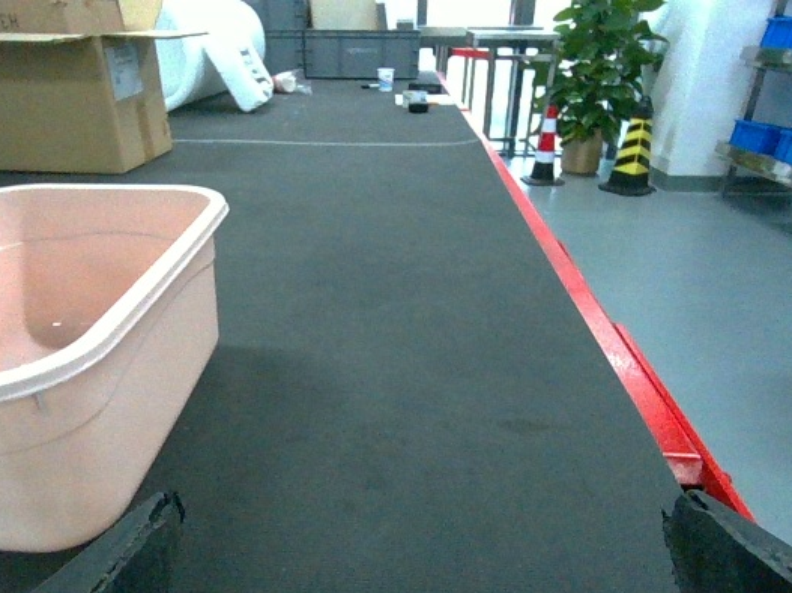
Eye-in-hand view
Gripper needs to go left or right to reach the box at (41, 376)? Left, no doubt.
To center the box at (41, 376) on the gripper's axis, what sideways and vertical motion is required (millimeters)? You'd move 156 mm to the left and 66 mm down.
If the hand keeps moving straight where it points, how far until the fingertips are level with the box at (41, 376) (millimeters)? The box at (41, 376) is 152 mm ahead.
